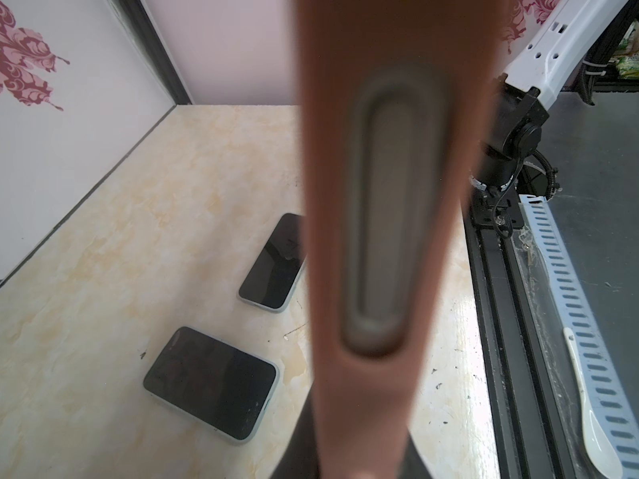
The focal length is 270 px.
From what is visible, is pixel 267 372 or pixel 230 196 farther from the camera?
pixel 230 196

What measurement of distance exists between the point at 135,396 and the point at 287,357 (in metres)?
0.177

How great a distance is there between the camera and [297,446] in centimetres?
6.2

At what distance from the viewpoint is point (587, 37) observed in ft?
0.865

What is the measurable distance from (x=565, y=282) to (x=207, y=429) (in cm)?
45.5

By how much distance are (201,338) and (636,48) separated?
1051mm

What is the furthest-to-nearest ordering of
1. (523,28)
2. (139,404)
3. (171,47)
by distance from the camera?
(171,47) > (523,28) > (139,404)

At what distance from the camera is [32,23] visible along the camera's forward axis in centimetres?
52.6

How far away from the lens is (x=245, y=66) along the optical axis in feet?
2.313

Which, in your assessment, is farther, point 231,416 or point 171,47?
point 171,47

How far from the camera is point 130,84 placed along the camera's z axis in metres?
0.693

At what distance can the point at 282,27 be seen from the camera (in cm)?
61.3

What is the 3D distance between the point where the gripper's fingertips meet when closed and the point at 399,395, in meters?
0.024

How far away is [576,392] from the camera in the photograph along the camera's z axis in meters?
0.255

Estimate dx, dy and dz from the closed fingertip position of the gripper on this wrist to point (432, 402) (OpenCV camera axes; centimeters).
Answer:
(11.2, 11.4, 18.3)

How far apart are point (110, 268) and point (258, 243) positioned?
23.4 cm

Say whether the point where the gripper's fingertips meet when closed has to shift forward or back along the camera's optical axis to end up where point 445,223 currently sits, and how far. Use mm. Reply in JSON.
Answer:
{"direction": "back", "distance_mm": 21}

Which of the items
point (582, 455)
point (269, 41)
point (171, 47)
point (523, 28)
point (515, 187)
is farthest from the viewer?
point (171, 47)

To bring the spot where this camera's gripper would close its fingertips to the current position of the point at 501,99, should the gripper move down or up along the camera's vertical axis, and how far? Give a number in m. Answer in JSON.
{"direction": "up", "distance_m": 0.221}

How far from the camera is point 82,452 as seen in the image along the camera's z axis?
1.045 ft

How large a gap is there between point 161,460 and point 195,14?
797mm

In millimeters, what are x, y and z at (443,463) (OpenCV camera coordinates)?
(119, 198, 252)

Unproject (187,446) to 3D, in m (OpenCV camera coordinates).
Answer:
(-0.133, 0.199, 0.301)

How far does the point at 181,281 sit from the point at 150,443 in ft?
0.603

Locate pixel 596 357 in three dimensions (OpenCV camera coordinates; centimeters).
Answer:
(30.2, 12.1, 26.6)

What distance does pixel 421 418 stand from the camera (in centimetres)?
27.4

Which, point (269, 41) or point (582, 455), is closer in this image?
point (582, 455)
